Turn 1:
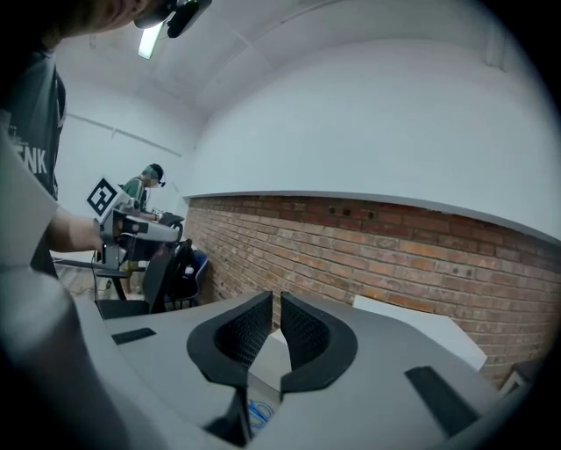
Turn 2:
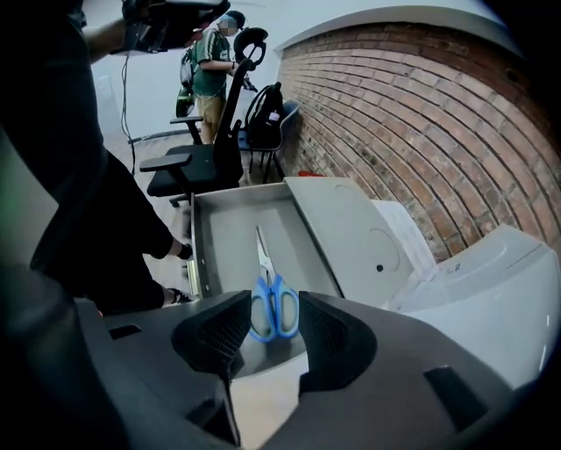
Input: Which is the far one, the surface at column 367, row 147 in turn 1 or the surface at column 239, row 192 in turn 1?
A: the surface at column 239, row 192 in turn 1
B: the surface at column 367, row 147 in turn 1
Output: A
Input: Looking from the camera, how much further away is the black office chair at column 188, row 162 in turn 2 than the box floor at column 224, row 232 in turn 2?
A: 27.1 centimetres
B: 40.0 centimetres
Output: A
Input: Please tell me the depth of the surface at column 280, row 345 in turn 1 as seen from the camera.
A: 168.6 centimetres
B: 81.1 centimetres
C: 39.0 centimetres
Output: C
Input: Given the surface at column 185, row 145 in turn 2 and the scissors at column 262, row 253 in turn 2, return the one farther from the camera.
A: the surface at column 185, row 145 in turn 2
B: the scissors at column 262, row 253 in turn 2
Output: A
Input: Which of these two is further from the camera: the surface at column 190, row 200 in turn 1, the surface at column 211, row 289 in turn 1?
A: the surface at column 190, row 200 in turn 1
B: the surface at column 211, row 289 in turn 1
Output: A
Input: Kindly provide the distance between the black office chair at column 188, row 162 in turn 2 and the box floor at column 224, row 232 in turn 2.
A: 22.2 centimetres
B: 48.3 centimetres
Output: B
